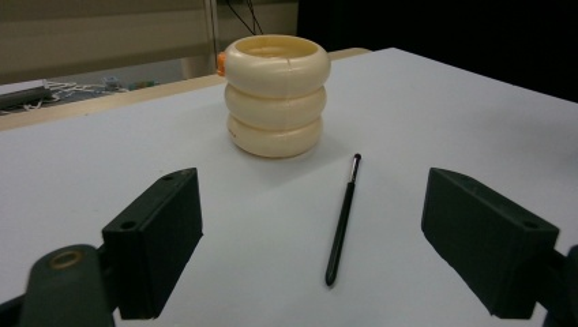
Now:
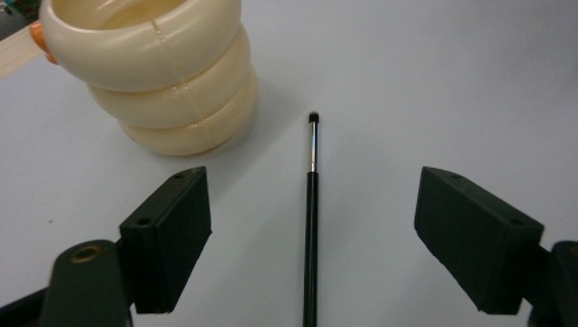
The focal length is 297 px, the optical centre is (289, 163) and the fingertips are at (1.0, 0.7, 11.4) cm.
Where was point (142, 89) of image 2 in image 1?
[264, 94]
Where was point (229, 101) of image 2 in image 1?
[306, 126]
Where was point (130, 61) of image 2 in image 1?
[266, 75]
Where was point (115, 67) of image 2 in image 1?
[257, 76]
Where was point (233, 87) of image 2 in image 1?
[312, 117]
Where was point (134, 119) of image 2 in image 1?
[245, 116]
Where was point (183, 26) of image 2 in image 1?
[301, 66]
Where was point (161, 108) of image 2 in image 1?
[268, 111]
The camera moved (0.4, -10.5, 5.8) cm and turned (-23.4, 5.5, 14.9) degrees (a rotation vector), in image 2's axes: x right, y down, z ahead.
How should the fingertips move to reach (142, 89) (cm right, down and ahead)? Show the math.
Same point in image 1: (264, 94)
Lens distortion: small
With the camera's turn undone = (264, 94) rotated by (23.4, -5.5, -14.9) degrees = (188, -42)
Parallax in y = -42 − 89 = -131 px
Pixels from centre = -42 − 163 = -205 px
Depth = (focal length × move down − pixels from centre × move ahead) / parallax = (297 × (-10.5) − (-205) × 5.8) / (-131) = (-3118.5 − (-1189)) / (-131) = -1929.5 / (-131) = 14.7 cm
Right of the camera = (x − centre x) × depth / focal length = (142 − 289) × 14.7 / 297 = -7.3 cm
Down from the camera = (y − centre y) × depth / focal length = (89 − 163) × 14.7 / 297 = -3.7 cm
From the fingertips = (right, down, depth) − fingertips = (-7.3, -3.7, 14.7) − (1.0, 0.7, 11.4) = (-8.3, -4.4, 3.3) cm
Between the fingers? no
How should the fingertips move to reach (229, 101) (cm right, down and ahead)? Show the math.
Same point in image 1: (306, 126)
Lens distortion: small
With the camera's turn undone = (306, 126) rotated by (23.4, -5.5, -14.9) degrees = (249, -10)
Parallax in y = -10 − 101 = -111 px
Pixels from centre = -10 − 163 = -173 px
Depth = (focal length × move down − pixels from centre × move ahead) / parallax = (297 × (-10.5) − (-173) × 5.8) / (-111) = (-3118.5 − (-1003.4)) / (-111) = -2115.1 / (-111) = 19.1 cm
Right of the camera = (x − centre x) × depth / focal length = (229 − 289) × 19.1 / 297 = -3.9 cm
Down from the camera = (y − centre y) × depth / focal length = (101 − 163) × 19.1 / 297 = -4.0 cm
From the fingertips = (right, down, depth) − fingertips = (-3.9, -4.0, 19.1) − (1.0, 0.7, 11.4) = (-4.9, -4.7, 7.7) cm
Between the fingers? no
